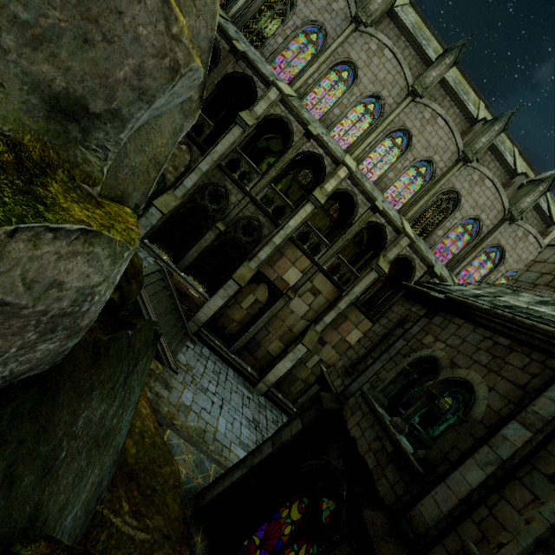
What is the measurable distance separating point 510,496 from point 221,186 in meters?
16.9

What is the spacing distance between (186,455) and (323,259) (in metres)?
12.7

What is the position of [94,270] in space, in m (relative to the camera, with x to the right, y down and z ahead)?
(-1.12, -0.04, 1.70)

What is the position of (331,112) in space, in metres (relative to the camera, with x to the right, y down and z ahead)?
(3.82, -11.64, 19.55)

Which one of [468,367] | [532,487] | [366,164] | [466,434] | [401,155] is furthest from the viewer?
[366,164]

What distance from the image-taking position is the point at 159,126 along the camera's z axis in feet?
9.89

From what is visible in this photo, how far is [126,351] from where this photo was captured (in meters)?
3.80

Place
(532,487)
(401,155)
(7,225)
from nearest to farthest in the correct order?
(7,225) → (532,487) → (401,155)

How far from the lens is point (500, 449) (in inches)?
168

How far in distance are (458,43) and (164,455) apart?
1132 inches

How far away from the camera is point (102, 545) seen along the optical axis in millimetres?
5633

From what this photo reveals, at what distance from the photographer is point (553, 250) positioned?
8258mm

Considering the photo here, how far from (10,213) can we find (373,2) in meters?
26.0

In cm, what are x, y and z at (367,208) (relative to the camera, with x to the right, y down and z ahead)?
(584, -449, 1806)

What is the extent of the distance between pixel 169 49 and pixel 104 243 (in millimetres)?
1338

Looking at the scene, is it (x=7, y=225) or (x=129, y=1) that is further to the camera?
(x=129, y=1)

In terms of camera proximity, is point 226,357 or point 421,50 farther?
point 421,50

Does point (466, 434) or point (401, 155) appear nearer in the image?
point (466, 434)

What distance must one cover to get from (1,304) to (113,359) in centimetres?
230

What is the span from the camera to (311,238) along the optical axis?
58.1 ft

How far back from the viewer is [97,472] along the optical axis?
4117 millimetres

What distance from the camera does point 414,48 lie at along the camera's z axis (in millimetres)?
22328

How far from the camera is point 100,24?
1.50m
